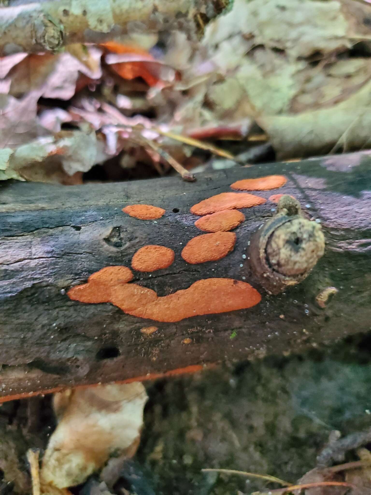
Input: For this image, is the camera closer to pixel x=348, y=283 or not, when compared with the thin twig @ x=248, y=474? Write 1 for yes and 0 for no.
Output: 1
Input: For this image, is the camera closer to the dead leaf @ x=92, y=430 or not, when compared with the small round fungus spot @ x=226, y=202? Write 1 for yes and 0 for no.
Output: 0
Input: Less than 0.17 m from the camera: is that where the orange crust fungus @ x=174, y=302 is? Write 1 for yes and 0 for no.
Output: 1
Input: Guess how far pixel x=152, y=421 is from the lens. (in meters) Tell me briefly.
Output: The z-distance from the camera to pixel x=152, y=421 is 0.156 m.
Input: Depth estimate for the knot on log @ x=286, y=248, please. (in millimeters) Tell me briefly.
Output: Relative to the camera, the knot on log @ x=286, y=248 sits at a depth of 103 mm.
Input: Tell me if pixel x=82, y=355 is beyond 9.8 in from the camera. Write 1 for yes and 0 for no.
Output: 0
